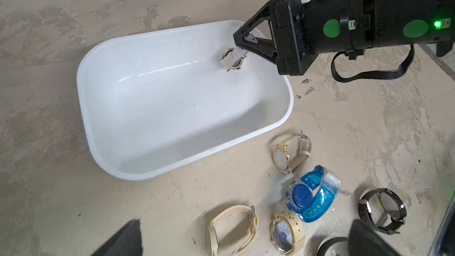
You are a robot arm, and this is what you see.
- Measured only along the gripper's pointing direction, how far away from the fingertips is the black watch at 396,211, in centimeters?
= 16.3
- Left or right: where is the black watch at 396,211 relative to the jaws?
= right
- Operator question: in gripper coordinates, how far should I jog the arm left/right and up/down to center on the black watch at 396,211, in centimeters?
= right 22.7 / down 19.5
